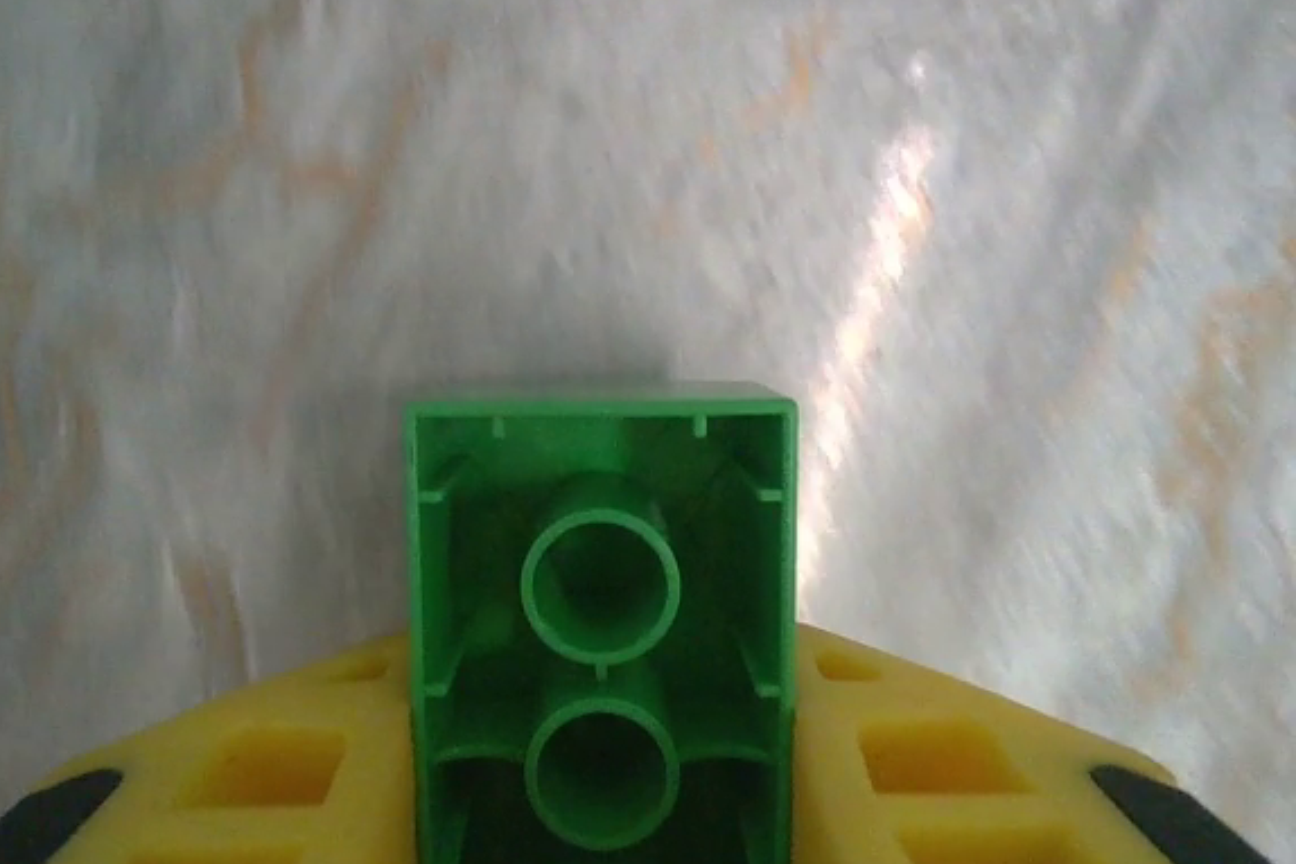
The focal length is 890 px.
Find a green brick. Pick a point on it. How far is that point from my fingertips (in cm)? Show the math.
Where the fingertips would meet: at (596, 681), depth ≈ 9.3 cm
Green brick: at (570, 691), depth ≈ 7.5 cm
Ahead = object depth − fingertip depth = 7.5 − 9.3 = -1.8 cm
Right of the fingertips ≈ -0.3 cm
Down from the fingertips ≈ -0.6 cm
Straight-line distance = √(ahead² + right² + down²) = √((-1.8)² + (-0.3)² + (-0.6)²) = 1.9 cm
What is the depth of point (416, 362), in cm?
9.7
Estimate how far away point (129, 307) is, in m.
0.093
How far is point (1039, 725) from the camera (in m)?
0.068
